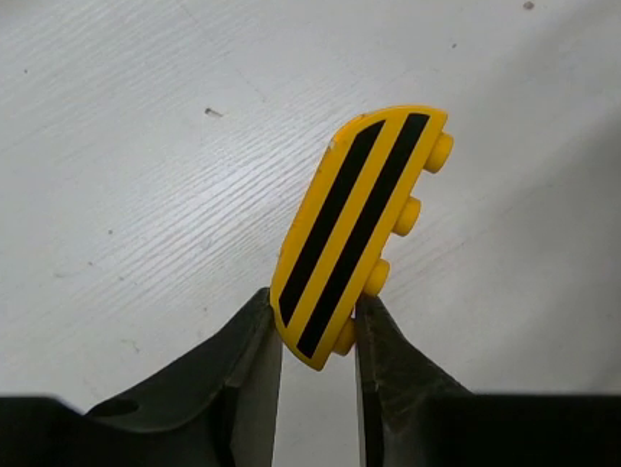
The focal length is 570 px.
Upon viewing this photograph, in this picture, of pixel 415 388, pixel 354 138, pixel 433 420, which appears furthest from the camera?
pixel 354 138

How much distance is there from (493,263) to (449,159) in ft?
0.22

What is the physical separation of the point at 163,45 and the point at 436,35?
0.16 m

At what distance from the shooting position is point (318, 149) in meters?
0.33

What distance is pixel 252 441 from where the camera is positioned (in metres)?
0.10

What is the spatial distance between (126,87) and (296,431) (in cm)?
21.9

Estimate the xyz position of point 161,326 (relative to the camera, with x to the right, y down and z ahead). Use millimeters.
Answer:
(-83, 52, 321)

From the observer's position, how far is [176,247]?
1.067ft

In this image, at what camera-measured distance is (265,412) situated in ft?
0.39

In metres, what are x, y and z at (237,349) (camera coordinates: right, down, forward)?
(-0.013, 0.021, 0.102)

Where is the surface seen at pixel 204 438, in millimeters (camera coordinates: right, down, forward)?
(-13, 26, 71)

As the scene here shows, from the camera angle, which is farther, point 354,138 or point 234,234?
point 234,234

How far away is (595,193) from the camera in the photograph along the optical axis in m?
0.34

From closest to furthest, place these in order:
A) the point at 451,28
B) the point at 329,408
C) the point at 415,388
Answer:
the point at 415,388 < the point at 329,408 < the point at 451,28

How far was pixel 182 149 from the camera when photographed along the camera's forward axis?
1.085 feet

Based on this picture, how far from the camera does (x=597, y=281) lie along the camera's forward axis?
0.33 meters

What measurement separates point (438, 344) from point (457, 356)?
0.01m

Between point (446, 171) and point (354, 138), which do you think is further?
point (446, 171)

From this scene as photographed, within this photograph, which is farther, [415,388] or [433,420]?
[415,388]

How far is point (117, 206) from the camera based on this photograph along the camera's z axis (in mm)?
326

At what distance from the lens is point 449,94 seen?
0.34 metres

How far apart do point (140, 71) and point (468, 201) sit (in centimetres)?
20.6

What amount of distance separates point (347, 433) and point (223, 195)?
0.499 feet
